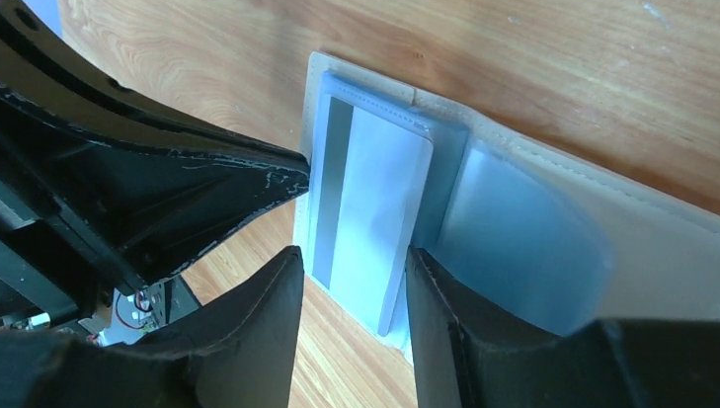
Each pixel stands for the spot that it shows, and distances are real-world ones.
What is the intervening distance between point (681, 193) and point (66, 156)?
0.171 meters

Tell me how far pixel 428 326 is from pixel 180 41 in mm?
265

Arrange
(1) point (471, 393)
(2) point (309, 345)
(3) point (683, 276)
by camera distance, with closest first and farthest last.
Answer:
(1) point (471, 393) < (3) point (683, 276) < (2) point (309, 345)

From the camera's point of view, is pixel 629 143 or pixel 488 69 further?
pixel 488 69

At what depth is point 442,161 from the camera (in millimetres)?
135

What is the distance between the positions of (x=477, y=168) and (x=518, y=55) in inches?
1.35

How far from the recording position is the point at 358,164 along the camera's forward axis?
15.7 cm

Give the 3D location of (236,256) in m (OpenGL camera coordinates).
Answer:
(-0.085, -0.036, -0.290)

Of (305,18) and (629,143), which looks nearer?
(629,143)

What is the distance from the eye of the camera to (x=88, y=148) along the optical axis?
0.441 ft

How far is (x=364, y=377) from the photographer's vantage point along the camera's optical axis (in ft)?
0.693

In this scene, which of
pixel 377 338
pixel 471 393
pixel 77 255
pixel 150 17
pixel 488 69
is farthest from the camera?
pixel 150 17

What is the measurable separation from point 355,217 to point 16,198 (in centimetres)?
10.7

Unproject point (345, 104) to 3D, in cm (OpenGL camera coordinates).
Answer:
(-0.5, 3.6, -15.5)

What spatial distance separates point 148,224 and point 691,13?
171 mm

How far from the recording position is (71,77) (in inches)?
5.33

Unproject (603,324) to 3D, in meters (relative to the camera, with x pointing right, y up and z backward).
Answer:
(0.021, -0.010, -0.036)

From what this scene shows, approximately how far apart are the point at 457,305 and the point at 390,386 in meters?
0.126

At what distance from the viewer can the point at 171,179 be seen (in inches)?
6.16

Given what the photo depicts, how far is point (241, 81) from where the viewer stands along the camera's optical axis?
0.233 metres

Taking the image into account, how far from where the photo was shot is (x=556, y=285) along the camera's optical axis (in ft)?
0.401

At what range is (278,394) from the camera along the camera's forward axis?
10.4cm

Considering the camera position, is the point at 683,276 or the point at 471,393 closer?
the point at 471,393
